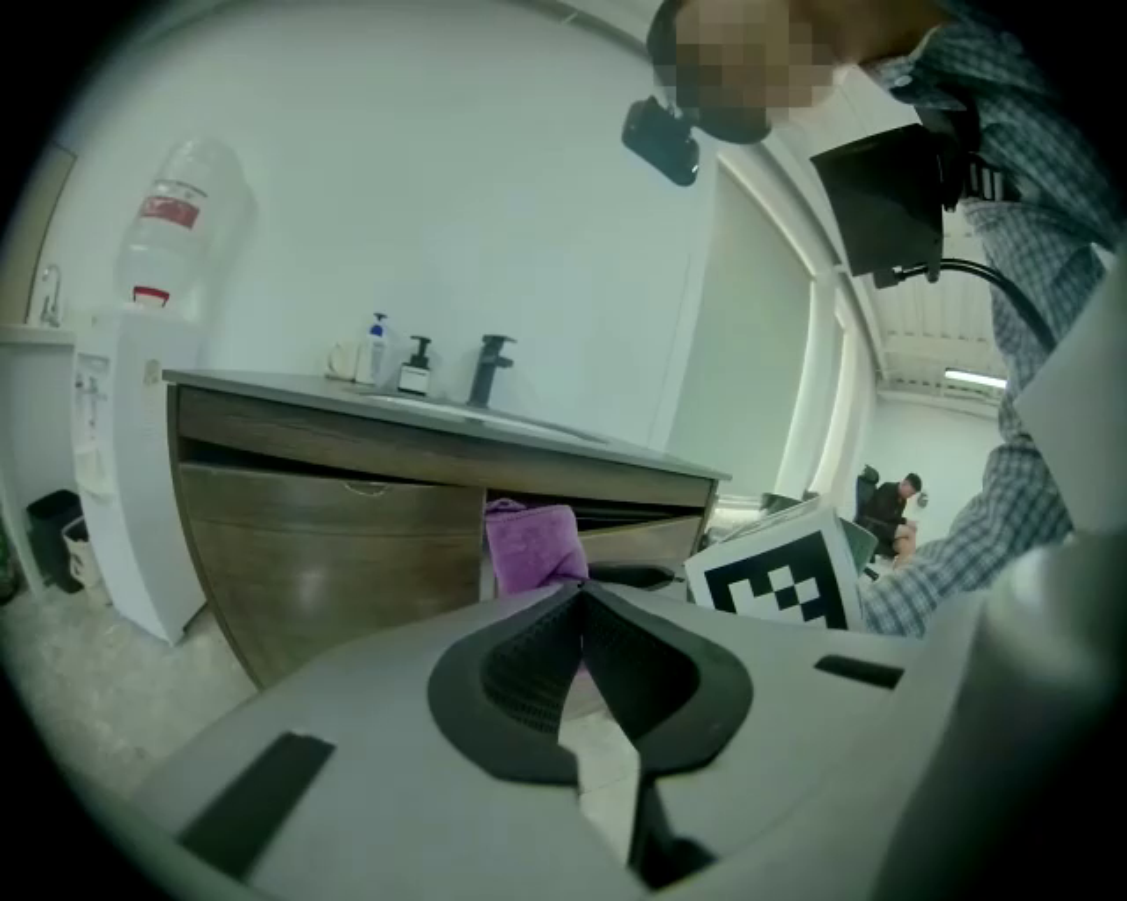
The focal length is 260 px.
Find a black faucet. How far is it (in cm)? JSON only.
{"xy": [490, 361], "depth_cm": 62.6}
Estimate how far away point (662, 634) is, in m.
0.06
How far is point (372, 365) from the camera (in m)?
0.57
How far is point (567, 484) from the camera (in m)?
0.33
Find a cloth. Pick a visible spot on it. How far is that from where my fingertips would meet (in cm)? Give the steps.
Where the fingertips would meet: pixel (588, 571), depth ≈ 11.0 cm
Cloth: pixel (534, 546), depth ≈ 19.8 cm
Ahead = object depth - fingertip depth = 19.8 - 11.0 = 8.8 cm
Right of the fingertips ≈ -3.5 cm
Down from the fingertips ≈ 2.1 cm
Straight-line distance = sqrt(ahead^2 + right^2 + down^2) = sqrt(8.8^2 + (-3.5)^2 + 2.1^2) = 9.7 cm
